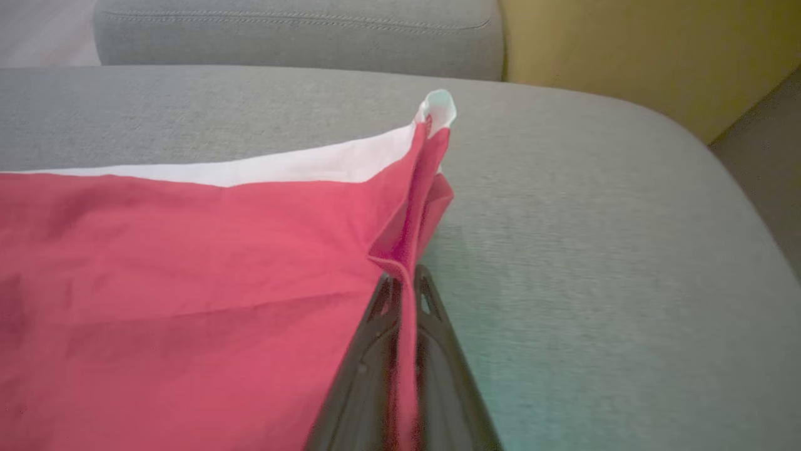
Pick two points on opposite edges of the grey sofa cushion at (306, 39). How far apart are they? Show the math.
Actual size ~ 52.8 cm
Edges: (96, 39), (502, 39)
Apparent size = 502 - 96 = 406 px
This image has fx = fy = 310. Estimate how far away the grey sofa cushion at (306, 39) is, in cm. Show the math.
Distance from the camera = focal length * actual size / apparent size = 310 * 52.8 / 406 = 40.3 cm
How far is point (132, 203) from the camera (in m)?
0.167
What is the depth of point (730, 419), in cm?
13.5
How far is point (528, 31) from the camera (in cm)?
39.3
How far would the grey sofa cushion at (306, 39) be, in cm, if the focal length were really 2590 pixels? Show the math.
Distance from the camera = focal length * actual size / apparent size = 2590 * 52.8 / 406 = 336.8 cm
